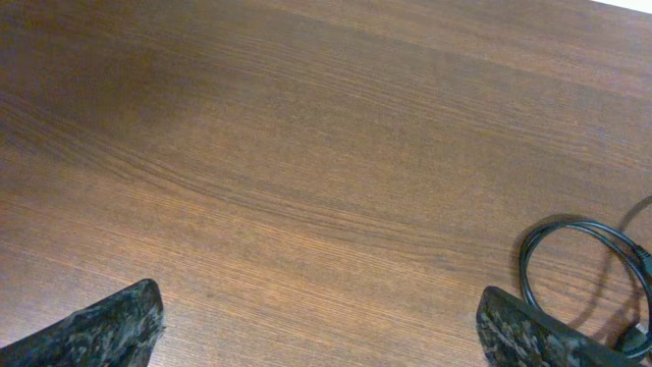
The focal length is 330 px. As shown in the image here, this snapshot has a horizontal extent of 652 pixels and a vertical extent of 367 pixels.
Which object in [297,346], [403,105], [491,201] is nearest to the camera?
[297,346]

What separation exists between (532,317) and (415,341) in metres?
0.284

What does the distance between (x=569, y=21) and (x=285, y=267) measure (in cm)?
50.8

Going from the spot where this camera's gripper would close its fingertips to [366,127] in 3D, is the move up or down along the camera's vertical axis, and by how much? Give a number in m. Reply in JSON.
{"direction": "up", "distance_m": 0.101}

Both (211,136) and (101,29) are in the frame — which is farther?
(101,29)

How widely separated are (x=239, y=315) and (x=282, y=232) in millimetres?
92

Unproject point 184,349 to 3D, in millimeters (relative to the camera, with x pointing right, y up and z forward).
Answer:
(-138, -161, 320)

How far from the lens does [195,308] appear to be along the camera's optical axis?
331 millimetres

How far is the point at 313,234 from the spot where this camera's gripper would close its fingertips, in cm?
26.3

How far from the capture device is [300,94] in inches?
16.19

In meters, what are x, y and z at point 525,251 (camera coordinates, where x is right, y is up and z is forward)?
(0.214, -0.072, 0.354)

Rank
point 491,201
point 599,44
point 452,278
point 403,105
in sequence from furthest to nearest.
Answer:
1. point 599,44
2. point 403,105
3. point 491,201
4. point 452,278

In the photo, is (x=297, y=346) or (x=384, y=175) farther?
(x=384, y=175)

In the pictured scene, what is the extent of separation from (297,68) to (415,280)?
291mm

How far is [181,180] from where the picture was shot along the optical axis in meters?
0.372

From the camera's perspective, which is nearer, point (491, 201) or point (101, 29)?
point (491, 201)

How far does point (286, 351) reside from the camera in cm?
32.2

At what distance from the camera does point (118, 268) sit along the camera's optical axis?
0.341 metres

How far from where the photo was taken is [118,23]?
0.438m

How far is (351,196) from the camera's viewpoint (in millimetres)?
372

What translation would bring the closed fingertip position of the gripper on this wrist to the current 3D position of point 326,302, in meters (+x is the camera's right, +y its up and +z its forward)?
(0.001, -0.086, 0.241)

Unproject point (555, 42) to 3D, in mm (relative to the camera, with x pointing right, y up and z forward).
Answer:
(313, 194, 447)

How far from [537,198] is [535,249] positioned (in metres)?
0.059

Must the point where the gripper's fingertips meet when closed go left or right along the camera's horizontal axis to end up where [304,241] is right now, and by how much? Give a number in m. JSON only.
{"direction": "left", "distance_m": 0.023}

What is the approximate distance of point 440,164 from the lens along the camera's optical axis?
38.7 centimetres

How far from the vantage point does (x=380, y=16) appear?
45.3 cm

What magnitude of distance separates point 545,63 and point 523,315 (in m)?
0.472
